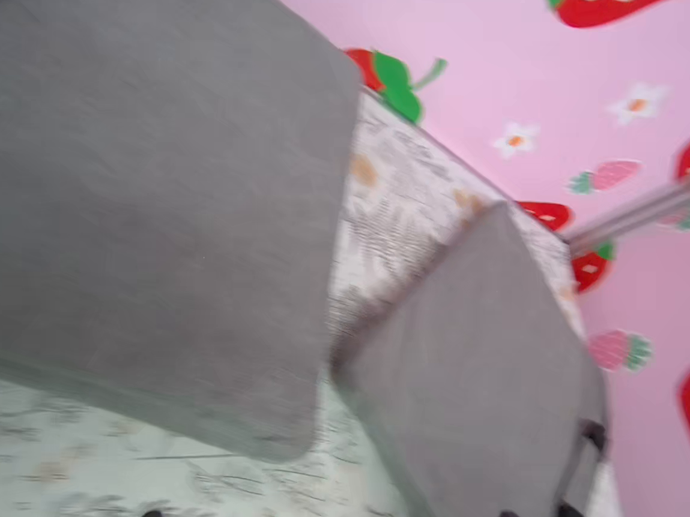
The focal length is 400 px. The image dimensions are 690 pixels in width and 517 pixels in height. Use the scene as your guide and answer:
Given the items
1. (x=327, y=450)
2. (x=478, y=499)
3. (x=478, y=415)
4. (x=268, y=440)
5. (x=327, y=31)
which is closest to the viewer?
(x=268, y=440)

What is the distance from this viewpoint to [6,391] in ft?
0.65

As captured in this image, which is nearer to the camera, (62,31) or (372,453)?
(62,31)

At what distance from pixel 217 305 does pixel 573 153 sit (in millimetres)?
599

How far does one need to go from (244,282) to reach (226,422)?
8.3 cm

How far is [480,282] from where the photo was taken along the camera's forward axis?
1.432 ft

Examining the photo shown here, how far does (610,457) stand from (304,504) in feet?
1.89

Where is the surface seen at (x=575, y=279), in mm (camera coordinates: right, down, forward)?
(434, 40, 766)

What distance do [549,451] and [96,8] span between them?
20.32 inches

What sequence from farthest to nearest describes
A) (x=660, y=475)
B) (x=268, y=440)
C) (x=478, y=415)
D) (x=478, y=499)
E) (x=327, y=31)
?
(x=660, y=475)
(x=327, y=31)
(x=478, y=415)
(x=478, y=499)
(x=268, y=440)

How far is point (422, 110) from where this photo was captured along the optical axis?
22.71 inches

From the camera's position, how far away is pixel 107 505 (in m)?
0.20

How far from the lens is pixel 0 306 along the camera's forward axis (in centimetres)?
17.8

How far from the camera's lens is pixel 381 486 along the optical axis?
0.31 meters

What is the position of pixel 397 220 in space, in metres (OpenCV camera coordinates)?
(0.056, -0.037, 0.448)

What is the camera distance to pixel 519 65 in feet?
1.72

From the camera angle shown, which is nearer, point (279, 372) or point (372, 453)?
point (279, 372)

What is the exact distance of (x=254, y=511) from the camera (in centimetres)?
24.5

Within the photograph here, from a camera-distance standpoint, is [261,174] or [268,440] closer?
[268,440]

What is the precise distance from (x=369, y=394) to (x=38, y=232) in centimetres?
22.6

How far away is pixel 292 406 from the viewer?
9.99 inches

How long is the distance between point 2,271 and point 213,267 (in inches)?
4.05

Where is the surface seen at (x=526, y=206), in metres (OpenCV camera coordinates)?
(0.320, -0.082, 0.726)
